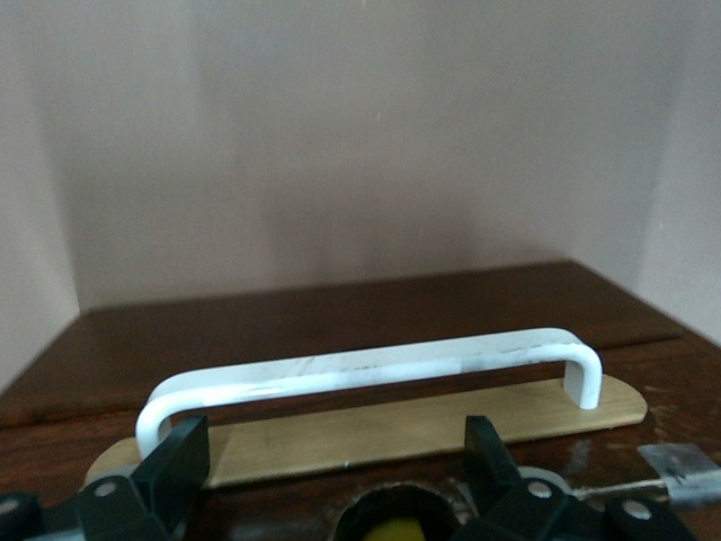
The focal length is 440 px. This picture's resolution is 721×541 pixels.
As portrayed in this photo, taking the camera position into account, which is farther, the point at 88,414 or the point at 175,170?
the point at 175,170

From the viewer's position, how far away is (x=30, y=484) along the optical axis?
0.563ft

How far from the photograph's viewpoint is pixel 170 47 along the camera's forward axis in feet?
0.793

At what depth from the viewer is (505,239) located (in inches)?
12.57

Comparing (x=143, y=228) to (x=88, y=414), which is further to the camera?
(x=143, y=228)

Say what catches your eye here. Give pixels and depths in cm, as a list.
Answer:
- handle [373, 373]: 15.5 cm

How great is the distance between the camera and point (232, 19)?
0.241m

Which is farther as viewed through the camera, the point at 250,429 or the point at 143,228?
the point at 143,228

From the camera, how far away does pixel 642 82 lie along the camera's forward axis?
28.9 cm

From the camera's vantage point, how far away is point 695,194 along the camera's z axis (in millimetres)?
327

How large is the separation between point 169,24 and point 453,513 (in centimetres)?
27.2

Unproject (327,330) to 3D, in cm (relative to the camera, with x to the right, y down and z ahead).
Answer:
(-2.2, 3.3, 26.3)

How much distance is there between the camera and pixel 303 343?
252mm

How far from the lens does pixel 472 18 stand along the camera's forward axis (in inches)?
10.23

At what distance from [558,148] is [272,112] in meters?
0.192

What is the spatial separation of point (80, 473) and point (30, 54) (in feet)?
0.711

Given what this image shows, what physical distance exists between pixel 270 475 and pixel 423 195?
20.3 cm

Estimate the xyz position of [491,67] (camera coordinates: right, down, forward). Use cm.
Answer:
(8.0, -13.0, 27.1)
